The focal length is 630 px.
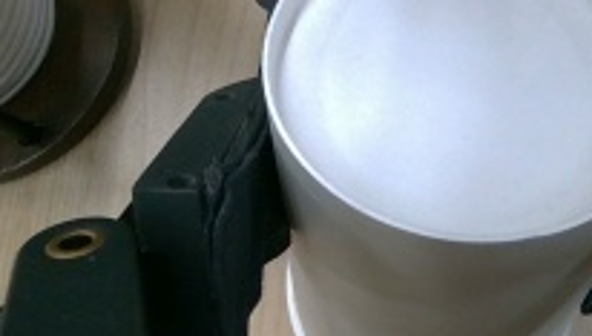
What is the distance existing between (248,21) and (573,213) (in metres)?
0.18

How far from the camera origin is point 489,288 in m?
0.07

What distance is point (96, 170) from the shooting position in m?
0.23

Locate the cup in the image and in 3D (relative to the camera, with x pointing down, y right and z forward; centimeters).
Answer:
(458, 159), at (-0.1, 1.9, 7.0)

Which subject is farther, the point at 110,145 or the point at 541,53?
the point at 110,145

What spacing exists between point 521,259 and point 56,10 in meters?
0.20

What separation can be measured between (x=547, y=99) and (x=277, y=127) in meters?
0.03

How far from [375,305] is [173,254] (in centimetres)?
2.8

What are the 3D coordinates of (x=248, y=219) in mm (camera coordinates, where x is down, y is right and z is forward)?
(7, -6, 84)

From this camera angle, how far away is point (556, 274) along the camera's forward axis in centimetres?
7.4

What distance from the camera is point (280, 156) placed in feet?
0.26

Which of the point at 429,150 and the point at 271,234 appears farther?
the point at 271,234

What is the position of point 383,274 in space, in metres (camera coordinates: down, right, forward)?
(0.013, 0.011, 0.077)

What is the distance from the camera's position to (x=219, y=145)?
3.25 inches

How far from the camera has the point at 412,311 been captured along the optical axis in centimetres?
8.2

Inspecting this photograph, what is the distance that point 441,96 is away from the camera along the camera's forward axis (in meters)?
0.07

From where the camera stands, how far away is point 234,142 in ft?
0.28

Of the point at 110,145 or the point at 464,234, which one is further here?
the point at 110,145
